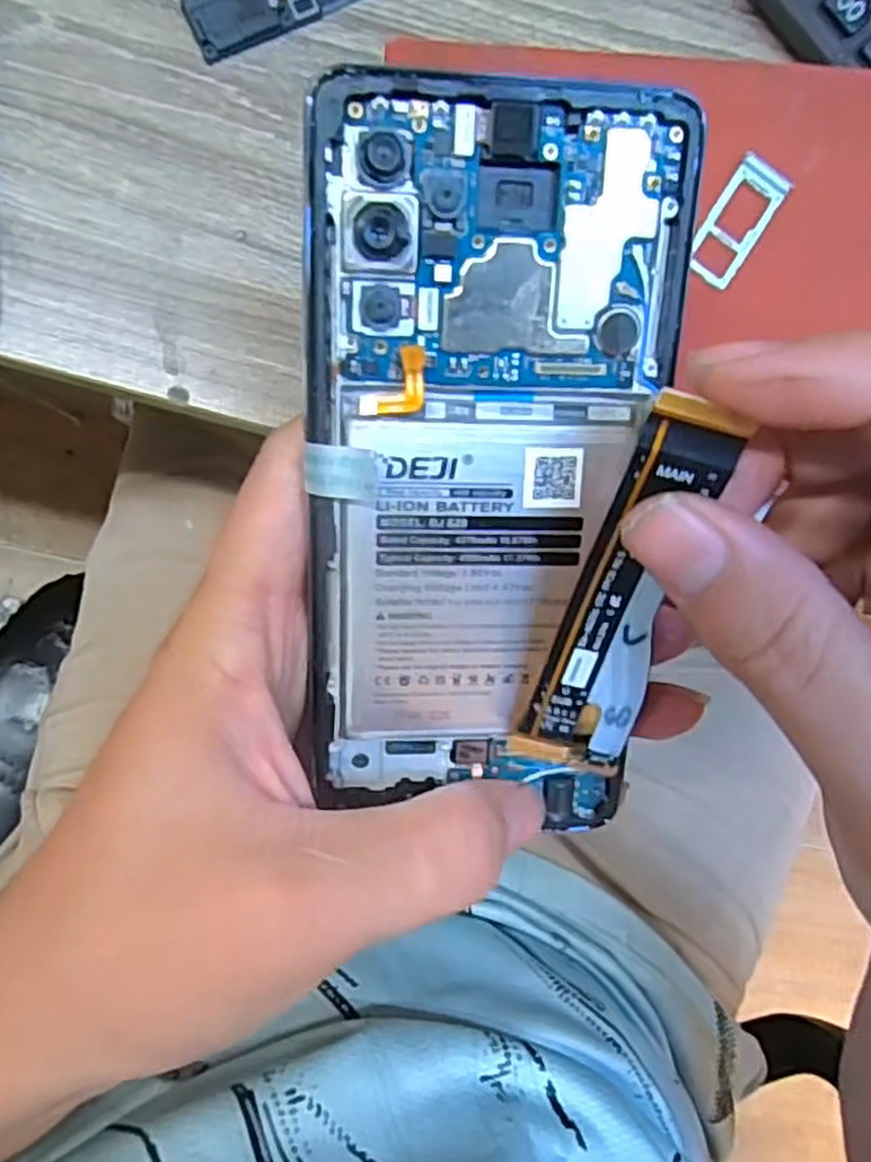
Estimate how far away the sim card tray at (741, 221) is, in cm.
21.0
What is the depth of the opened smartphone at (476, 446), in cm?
16.3
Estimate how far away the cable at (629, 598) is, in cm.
15.7
